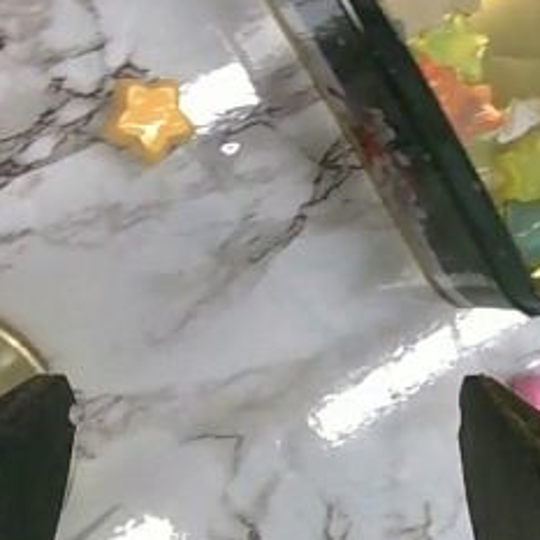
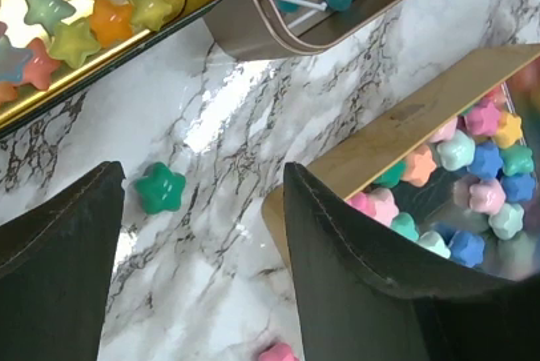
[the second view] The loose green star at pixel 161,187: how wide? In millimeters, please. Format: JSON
{"answer_mm": 22}
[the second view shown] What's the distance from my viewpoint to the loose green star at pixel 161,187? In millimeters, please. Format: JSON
{"answer_mm": 233}
